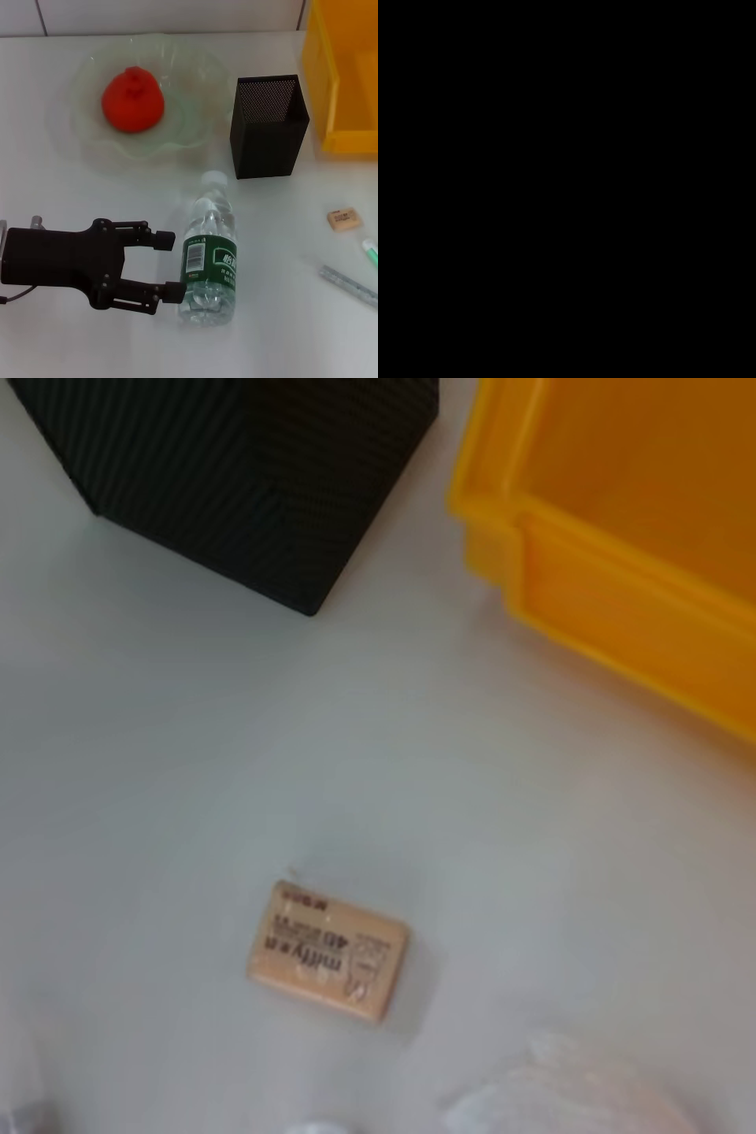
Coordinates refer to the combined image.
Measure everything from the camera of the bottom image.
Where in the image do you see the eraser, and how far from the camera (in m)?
(326, 950), 0.212 m

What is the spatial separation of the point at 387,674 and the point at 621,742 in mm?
60

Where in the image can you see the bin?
(661, 567)

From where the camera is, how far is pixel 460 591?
250 millimetres

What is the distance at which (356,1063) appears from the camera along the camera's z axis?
21.3 centimetres

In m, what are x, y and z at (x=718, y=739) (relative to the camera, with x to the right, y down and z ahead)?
(0.082, -0.004, 0.233)

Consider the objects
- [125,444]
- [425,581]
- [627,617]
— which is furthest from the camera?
[425,581]

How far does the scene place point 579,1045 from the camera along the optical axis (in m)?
0.212

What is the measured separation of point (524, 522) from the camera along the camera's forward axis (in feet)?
0.603

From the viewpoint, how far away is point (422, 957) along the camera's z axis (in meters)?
0.220

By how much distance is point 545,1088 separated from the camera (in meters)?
0.210

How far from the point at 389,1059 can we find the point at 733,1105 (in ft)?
0.241

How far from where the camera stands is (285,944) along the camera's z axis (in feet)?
0.697

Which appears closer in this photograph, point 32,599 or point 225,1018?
point 225,1018

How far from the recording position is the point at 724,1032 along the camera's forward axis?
8.32 inches

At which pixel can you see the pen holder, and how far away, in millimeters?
(238, 459), 197 millimeters

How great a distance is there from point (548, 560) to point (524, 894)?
7.9 centimetres

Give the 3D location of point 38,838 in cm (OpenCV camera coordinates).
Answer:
(-8.4, 2.0, 23.5)

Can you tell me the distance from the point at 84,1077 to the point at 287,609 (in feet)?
0.410

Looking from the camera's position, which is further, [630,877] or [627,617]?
[630,877]
